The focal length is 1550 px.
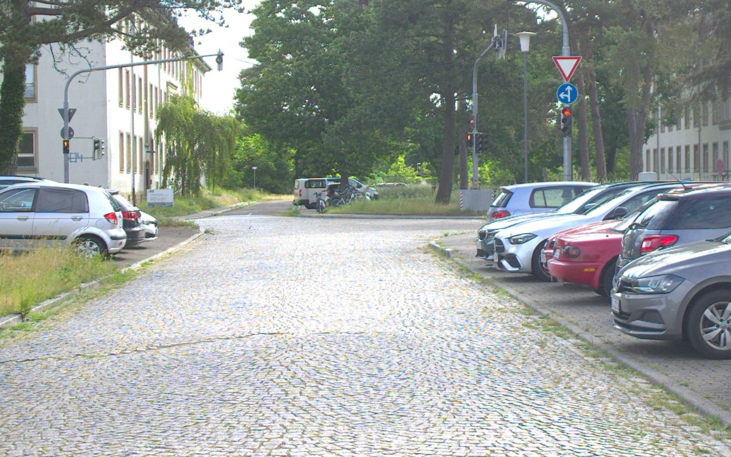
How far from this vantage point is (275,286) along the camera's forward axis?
21811mm

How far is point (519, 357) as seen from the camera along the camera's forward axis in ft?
45.0

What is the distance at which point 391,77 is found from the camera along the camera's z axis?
235ft

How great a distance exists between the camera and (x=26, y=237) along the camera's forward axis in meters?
27.7

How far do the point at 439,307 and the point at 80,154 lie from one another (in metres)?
50.6

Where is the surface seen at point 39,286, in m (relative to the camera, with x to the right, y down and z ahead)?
(-4.22, 0.74, 19.99)

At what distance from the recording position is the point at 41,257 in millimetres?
24812

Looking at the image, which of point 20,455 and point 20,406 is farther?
point 20,406

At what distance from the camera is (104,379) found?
12.0 meters

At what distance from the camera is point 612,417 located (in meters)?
10.2

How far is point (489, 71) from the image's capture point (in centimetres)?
6578

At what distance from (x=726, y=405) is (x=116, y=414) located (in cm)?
425

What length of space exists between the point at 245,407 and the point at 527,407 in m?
1.90

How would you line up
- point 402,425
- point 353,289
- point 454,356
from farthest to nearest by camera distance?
point 353,289 > point 454,356 > point 402,425

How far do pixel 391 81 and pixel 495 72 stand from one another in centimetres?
525

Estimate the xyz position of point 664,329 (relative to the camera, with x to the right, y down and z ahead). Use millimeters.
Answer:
(2588, 865, 13391)

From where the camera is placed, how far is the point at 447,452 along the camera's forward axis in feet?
28.2

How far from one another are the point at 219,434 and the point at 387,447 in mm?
1090

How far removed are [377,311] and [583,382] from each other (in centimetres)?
627

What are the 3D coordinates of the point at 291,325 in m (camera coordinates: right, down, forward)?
(-0.78, 1.01, 16.31)

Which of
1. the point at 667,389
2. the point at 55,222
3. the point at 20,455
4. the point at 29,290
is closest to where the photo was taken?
the point at 20,455

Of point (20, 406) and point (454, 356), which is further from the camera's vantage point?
point (454, 356)

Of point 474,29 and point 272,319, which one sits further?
point 474,29
